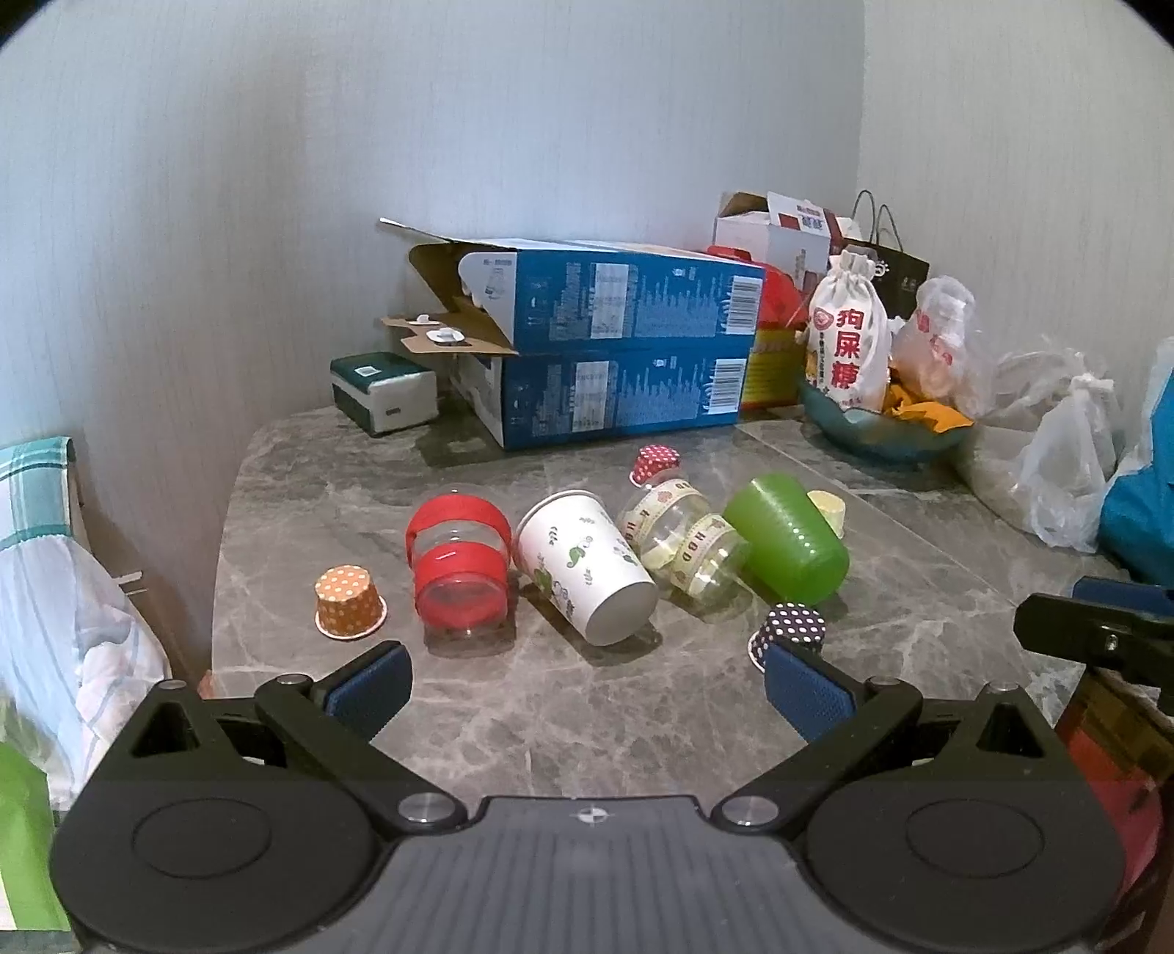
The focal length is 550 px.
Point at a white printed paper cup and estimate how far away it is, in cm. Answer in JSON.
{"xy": [569, 544], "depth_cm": 32.5}
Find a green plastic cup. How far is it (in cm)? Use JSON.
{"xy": [797, 555], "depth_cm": 34.5}
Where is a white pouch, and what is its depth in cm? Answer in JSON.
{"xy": [850, 339], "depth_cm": 55.0}
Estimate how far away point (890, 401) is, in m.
0.61
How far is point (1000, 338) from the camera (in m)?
0.73
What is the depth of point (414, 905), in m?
0.04
